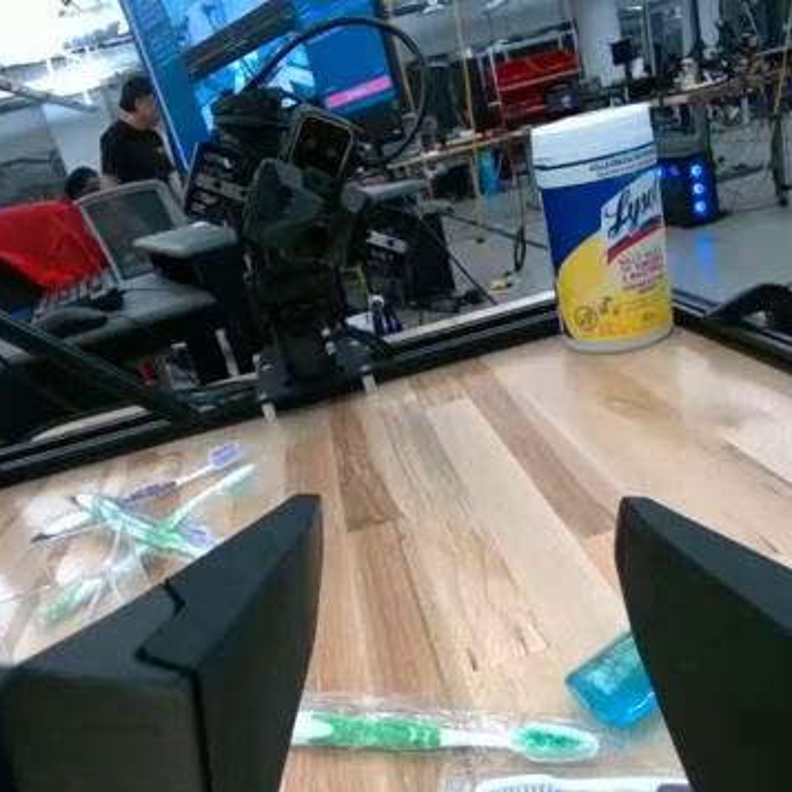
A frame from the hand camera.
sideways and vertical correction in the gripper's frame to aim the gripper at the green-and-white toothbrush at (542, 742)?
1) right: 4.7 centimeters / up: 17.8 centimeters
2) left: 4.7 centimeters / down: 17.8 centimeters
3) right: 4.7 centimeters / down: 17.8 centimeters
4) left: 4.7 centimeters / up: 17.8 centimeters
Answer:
3
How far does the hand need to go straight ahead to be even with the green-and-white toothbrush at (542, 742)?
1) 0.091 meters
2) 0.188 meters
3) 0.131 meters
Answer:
3
